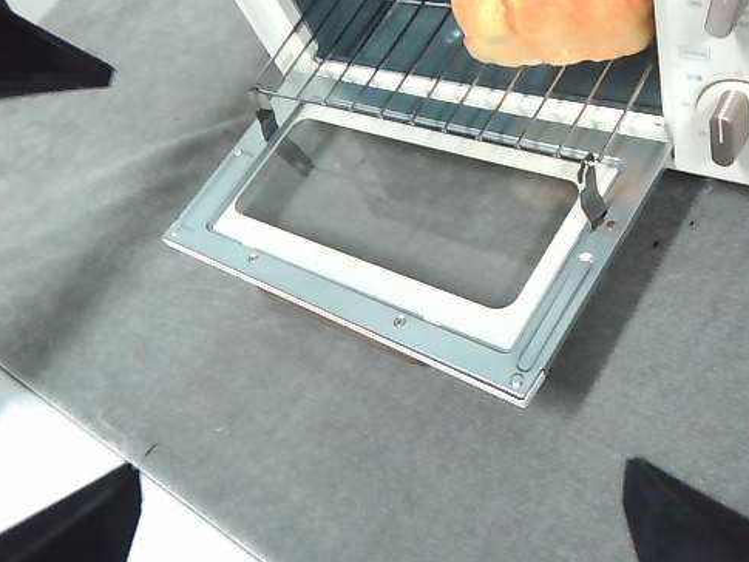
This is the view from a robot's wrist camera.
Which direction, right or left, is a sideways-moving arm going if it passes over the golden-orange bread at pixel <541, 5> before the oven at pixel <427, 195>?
Left
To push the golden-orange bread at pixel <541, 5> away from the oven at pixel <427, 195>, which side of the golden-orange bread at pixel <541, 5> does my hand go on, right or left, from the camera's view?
Left
